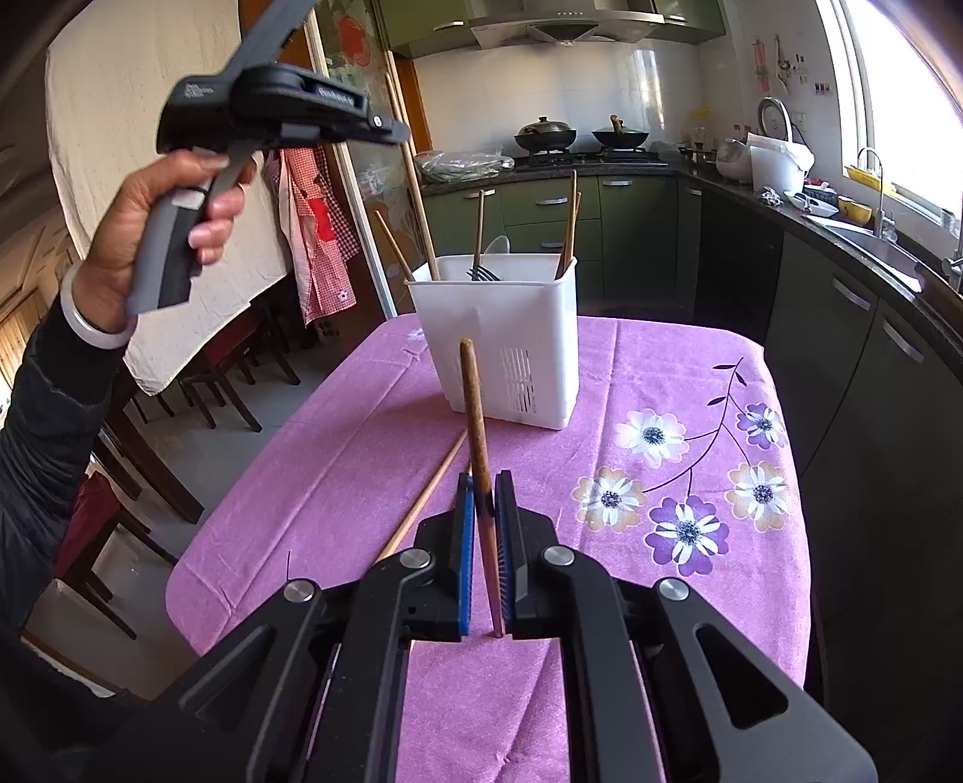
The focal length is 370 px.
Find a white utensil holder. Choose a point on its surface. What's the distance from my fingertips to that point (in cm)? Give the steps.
Where the fingertips would meet: pixel (481, 499), depth ≈ 12.9 cm
White utensil holder: pixel (519, 321), depth ≈ 28.5 cm
Ahead = object depth − fingertip depth = 28.5 − 12.9 = 15.6 cm
Right of the fingertips ≈ 3.1 cm
Down from the fingertips ≈ -9.6 cm
Distance = √(ahead² + right² + down²) = √(15.6² + 3.1² + (-9.6)²) = 18.6 cm
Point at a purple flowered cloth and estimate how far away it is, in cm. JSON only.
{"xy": [670, 474], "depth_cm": 28.8}
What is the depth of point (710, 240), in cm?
117.0
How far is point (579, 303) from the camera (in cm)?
188.3
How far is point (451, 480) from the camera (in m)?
0.334
